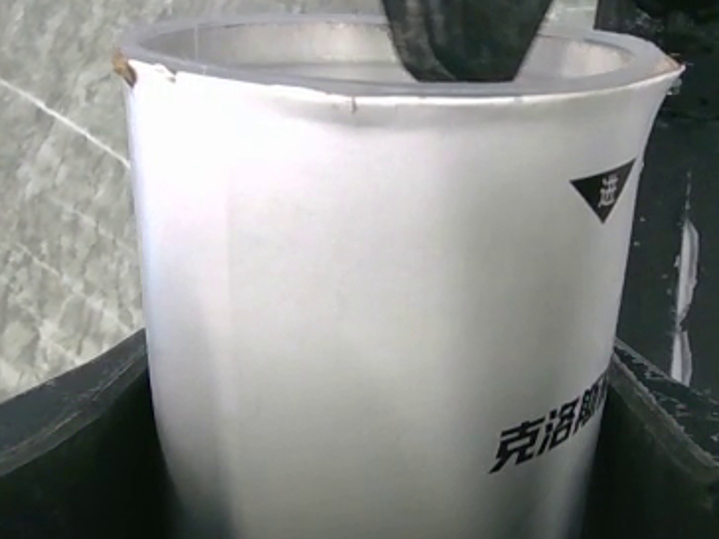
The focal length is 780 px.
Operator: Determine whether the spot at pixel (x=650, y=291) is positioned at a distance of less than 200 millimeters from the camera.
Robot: Nope.
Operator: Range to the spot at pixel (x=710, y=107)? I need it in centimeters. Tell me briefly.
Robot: From where the picture was taken, the spot at pixel (x=710, y=107) is about 43.5 centimeters away.
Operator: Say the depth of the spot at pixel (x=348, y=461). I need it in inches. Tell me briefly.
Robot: From the lens, the spot at pixel (x=348, y=461) is about 3.2 inches away.
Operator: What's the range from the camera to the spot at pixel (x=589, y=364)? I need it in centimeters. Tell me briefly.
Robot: Measured from the camera, the spot at pixel (x=589, y=364) is 8.9 centimeters away.
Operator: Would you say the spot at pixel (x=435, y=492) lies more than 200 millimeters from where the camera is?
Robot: Nope.
